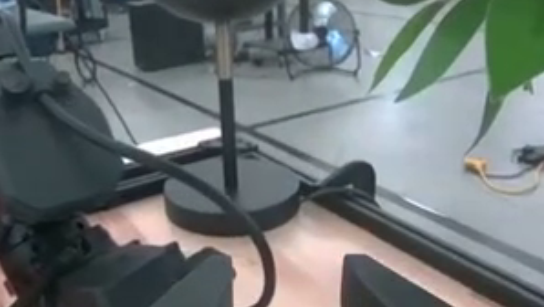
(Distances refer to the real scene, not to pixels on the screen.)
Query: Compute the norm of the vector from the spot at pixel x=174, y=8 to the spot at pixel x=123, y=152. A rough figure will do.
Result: Around 1 foot.
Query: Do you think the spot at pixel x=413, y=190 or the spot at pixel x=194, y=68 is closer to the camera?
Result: That would be the spot at pixel x=413, y=190.
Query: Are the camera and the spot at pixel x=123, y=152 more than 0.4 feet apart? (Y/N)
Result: Y
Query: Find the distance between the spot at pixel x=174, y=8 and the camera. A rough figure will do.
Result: About 2 feet from the camera.
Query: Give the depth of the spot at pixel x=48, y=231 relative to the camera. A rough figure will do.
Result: Somewhere near 1 foot.
